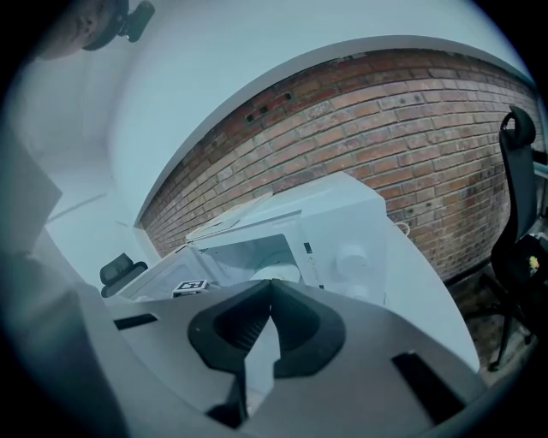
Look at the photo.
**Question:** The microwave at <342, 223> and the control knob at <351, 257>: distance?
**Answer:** 0.043 metres

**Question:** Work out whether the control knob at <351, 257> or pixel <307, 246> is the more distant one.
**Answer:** pixel <307, 246>

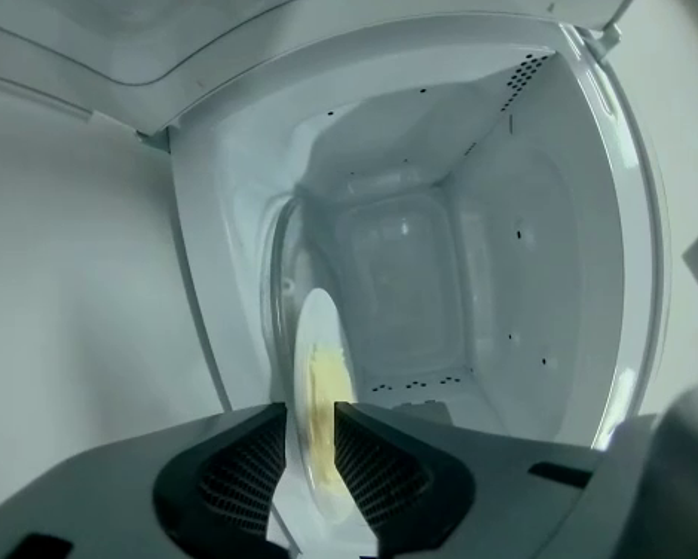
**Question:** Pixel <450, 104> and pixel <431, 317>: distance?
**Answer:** 0.271 metres

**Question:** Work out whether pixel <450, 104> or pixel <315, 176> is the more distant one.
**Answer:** pixel <315, 176>

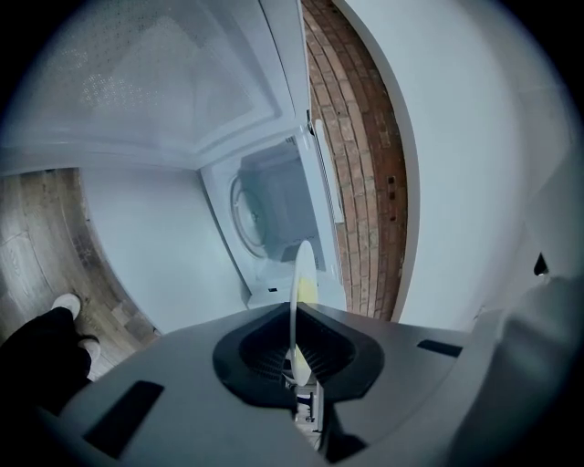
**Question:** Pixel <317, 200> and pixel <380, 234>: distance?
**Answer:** 0.601 metres

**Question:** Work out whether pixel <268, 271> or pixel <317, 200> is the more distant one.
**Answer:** pixel <268, 271>

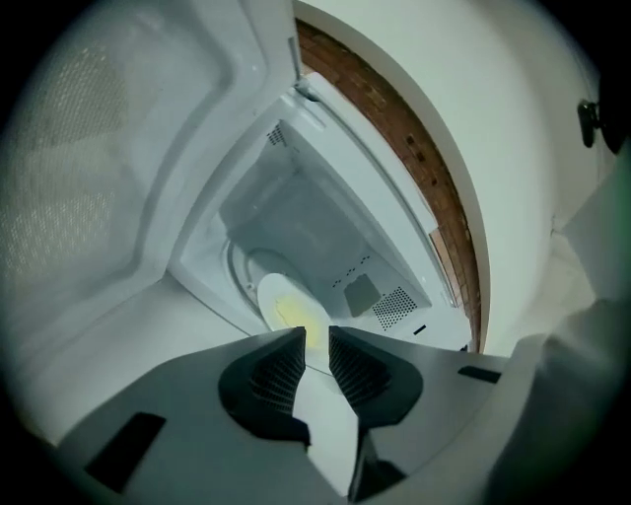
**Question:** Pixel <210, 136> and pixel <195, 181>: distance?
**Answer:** 0.036 metres

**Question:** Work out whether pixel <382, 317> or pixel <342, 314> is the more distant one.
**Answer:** pixel <342, 314>

